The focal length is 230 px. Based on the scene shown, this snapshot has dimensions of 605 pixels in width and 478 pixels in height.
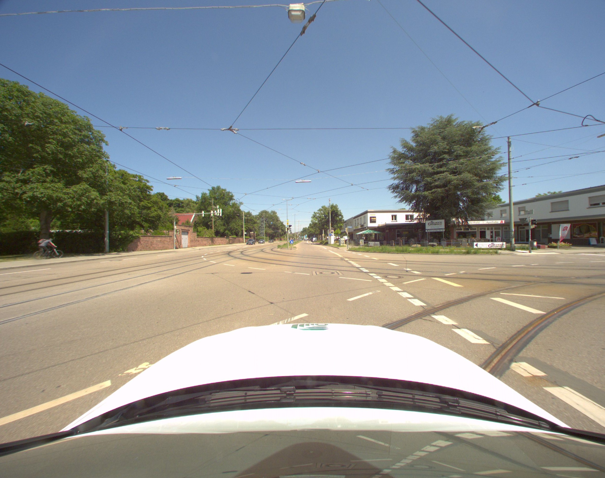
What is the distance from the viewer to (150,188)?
35978 millimetres

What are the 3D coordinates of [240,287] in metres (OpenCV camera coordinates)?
(-1.95, 1.45, 6.64)

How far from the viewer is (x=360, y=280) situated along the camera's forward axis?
766 centimetres

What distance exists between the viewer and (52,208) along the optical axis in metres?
17.6

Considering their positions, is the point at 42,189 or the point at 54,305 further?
the point at 42,189

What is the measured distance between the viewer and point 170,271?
35.0 feet

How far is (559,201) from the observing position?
30320 millimetres

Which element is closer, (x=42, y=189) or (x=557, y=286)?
(x=557, y=286)

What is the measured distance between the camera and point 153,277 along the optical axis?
890 cm

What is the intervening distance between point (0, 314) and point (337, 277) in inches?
326

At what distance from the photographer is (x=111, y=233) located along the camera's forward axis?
25.5m

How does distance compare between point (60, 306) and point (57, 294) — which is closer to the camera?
point (60, 306)

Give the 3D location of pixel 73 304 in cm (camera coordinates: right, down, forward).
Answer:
(-539, 152, 522)

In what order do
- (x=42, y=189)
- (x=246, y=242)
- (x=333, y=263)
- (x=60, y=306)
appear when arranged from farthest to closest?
1. (x=246, y=242)
2. (x=42, y=189)
3. (x=333, y=263)
4. (x=60, y=306)

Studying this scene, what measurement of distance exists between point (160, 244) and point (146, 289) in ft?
99.7

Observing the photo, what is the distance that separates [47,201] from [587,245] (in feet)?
187

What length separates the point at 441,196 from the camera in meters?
32.4

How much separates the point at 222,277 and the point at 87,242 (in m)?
26.3

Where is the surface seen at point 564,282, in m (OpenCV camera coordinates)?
(8.32, 1.43, 7.32)

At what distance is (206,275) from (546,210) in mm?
44462

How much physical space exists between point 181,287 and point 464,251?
24.3 metres

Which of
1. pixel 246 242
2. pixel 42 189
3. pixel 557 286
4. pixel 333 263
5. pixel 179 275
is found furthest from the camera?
pixel 246 242

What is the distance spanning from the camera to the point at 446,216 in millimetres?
31008
